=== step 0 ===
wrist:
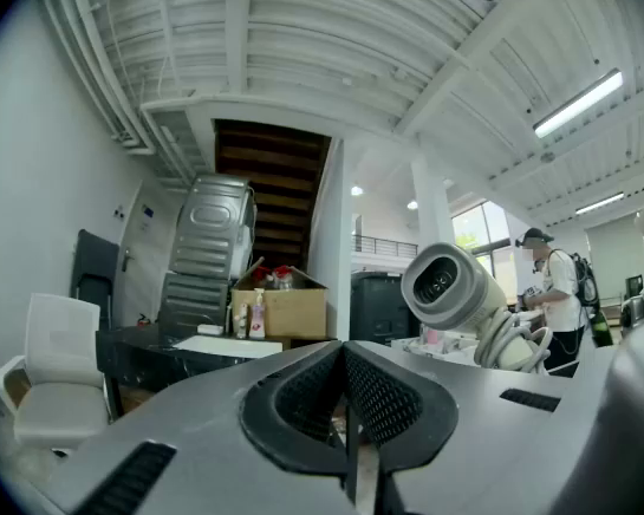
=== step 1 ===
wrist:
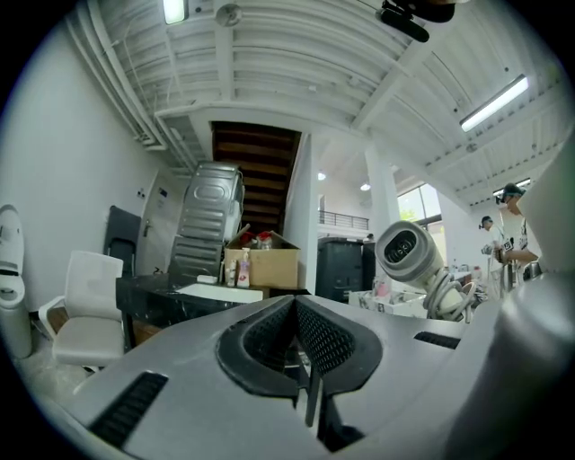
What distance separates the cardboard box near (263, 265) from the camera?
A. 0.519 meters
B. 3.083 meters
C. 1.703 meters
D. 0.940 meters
D. 0.940 meters
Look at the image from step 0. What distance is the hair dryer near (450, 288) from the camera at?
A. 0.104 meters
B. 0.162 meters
A. 0.104 meters
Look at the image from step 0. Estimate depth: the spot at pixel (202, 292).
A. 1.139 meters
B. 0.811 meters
A. 1.139 meters
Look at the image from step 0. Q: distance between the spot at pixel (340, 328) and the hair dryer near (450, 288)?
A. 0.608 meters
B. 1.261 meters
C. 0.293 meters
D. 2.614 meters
B. 1.261 meters
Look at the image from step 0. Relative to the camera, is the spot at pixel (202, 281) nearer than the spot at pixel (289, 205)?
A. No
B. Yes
B. Yes
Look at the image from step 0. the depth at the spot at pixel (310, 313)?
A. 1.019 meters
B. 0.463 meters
A. 1.019 meters
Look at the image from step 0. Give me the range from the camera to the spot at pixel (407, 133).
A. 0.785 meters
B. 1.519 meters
B. 1.519 meters
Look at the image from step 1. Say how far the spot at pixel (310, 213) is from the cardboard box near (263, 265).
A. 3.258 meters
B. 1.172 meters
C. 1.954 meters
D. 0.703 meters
D. 0.703 meters
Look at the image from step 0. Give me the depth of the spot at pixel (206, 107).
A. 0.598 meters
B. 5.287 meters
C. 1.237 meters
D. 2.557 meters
C. 1.237 meters
